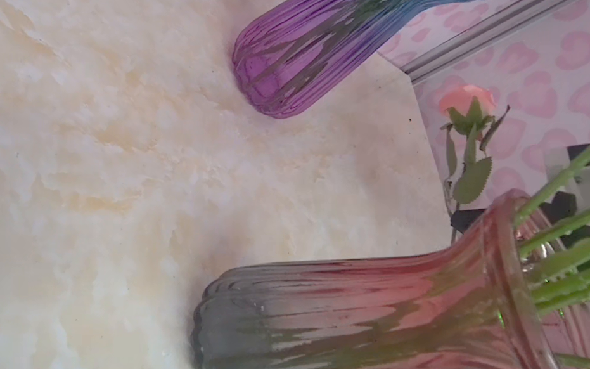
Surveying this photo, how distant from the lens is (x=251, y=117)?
453 mm

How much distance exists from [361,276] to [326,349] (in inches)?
1.74

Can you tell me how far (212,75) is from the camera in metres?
0.425

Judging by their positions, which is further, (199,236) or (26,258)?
(199,236)

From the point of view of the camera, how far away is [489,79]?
86.6 cm

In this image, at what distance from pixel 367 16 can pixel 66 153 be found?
282 mm

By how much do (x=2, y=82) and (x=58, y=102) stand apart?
3.9 centimetres

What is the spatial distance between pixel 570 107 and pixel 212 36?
0.617 meters

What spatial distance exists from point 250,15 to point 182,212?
28.2cm

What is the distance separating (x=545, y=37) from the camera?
0.823 meters

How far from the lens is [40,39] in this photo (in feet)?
0.916

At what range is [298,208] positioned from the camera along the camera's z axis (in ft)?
1.532

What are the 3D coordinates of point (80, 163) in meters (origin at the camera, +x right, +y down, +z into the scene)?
(-0.152, -0.014, 0.277)

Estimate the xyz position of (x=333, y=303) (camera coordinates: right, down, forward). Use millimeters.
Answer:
(19, 64, 259)

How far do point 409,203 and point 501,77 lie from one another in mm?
327

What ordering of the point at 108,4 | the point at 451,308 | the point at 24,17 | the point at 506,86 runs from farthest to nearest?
the point at 506,86, the point at 108,4, the point at 24,17, the point at 451,308

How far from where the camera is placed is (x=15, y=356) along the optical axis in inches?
8.33

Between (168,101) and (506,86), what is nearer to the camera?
(168,101)

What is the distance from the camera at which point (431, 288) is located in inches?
9.10

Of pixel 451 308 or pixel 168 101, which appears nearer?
pixel 451 308

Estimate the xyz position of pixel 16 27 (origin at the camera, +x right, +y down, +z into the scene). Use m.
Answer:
(-0.198, -0.105, 0.266)

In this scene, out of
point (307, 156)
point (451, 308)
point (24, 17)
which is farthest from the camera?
point (307, 156)

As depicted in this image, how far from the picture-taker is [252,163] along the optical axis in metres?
0.430
